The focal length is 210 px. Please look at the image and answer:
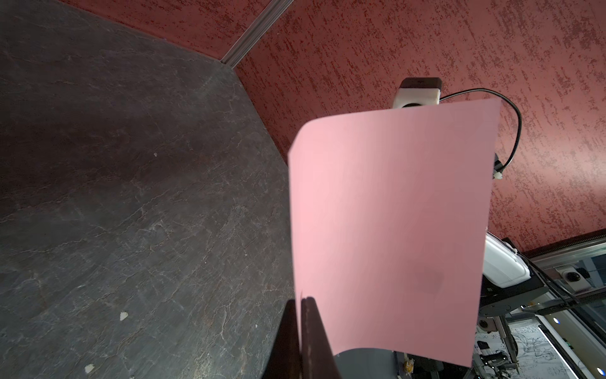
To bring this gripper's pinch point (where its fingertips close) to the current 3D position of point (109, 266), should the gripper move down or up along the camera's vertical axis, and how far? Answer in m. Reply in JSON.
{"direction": "down", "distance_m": 0.042}

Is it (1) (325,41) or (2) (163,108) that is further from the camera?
(1) (325,41)

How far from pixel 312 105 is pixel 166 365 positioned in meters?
0.701

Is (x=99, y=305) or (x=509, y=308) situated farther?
(x=509, y=308)

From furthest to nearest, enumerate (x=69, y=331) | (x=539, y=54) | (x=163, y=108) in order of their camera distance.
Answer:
(x=539, y=54) → (x=163, y=108) → (x=69, y=331)

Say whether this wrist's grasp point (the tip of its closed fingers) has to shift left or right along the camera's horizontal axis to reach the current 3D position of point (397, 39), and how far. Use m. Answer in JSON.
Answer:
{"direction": "right", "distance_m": 0.277}

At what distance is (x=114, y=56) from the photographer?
40.1cm

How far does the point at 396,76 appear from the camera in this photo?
0.632 m

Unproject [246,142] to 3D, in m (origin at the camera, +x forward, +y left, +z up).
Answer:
(0.638, 0.164, 0.126)

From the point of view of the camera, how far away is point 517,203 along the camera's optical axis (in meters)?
0.613

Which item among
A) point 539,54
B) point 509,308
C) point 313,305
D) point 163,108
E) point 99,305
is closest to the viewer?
point 313,305

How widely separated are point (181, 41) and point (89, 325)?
2.162ft

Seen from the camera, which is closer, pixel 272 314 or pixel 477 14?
pixel 272 314

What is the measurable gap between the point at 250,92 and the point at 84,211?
648 millimetres

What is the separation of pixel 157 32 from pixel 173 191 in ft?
1.423

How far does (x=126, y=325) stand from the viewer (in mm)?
255

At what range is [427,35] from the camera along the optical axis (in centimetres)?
58.5

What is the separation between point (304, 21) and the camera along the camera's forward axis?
677 mm

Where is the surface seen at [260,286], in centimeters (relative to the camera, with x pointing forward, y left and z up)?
(44.7, 8.6, -19.4)

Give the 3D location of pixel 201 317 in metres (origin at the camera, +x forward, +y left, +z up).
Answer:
(0.327, 0.153, -0.187)

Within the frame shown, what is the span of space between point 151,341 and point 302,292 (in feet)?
0.818

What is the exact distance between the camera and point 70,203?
262 millimetres

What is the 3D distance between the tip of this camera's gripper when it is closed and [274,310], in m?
0.405

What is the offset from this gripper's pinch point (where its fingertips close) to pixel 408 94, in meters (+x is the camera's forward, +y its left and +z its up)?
(0.035, -0.066, 0.104)

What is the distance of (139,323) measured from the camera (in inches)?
10.48

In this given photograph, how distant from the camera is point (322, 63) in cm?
69.2

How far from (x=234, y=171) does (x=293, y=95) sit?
0.364 m
